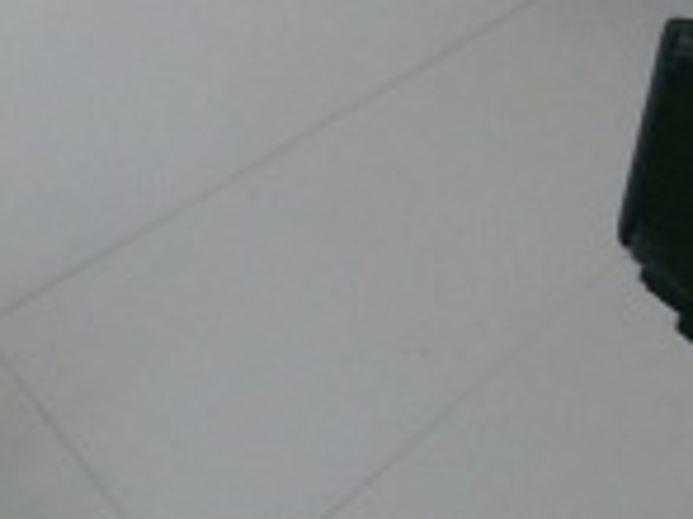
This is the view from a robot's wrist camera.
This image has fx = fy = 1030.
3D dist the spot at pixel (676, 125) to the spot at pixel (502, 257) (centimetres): 23.4
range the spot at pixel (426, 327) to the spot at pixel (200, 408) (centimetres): 7.4
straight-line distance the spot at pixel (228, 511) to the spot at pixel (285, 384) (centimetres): 4.0
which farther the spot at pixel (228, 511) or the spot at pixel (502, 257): spot at pixel (502, 257)
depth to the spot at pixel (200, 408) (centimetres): 26.7
